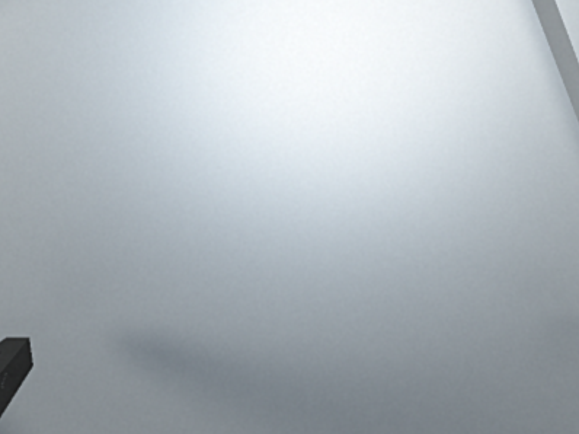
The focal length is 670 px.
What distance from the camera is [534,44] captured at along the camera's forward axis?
0.397 feet

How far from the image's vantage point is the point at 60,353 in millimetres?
146

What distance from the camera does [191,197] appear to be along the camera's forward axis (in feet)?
0.44

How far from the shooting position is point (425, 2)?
0.391 feet

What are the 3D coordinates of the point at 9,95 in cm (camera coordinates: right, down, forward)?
(-5.3, -2.3, 12.8)

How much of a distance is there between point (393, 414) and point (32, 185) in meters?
0.09

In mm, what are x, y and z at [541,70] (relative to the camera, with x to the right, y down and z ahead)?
(47, -27, 123)

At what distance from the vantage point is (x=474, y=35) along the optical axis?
0.12 metres

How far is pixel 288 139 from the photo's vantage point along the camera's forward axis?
0.13 m

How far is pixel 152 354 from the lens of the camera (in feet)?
0.48

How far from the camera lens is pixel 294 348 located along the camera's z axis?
0.472 ft
